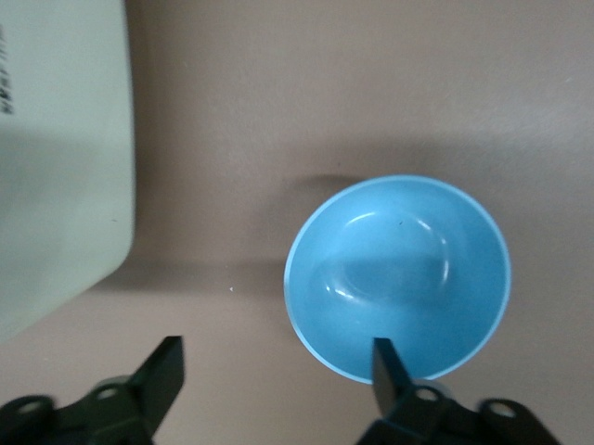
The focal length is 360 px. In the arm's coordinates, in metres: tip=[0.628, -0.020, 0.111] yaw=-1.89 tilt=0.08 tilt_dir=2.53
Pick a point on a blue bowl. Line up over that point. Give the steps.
Blue bowl: at (399, 260)
Where the gripper would land: (285, 313)
Error right in the image ≈ 0.079 m
Error up in the image ≈ 0.021 m
Image right, in the arm's axes = (cos(yaw), sin(yaw)) = (cos(-1.89), sin(-1.89)) = (-0.314, -0.949)
Image up, in the arm's axes = (-sin(yaw), cos(yaw)) = (0.949, -0.314)
Move = error right × image right + error up × image up = 0.079 × (-0.314, -0.949) + 0.021 × (0.949, -0.314) = (-0.005, -0.082) m
New position = tip + move = (0.628, -0.020) + (-0.005, -0.082) = (0.623, -0.102) m
Length of the move = √((-0.005)² + (-0.082)²) = 0.082 m
Lined up to begin with (within 0.02 m)? 0.082 ≥ 0.02, so no
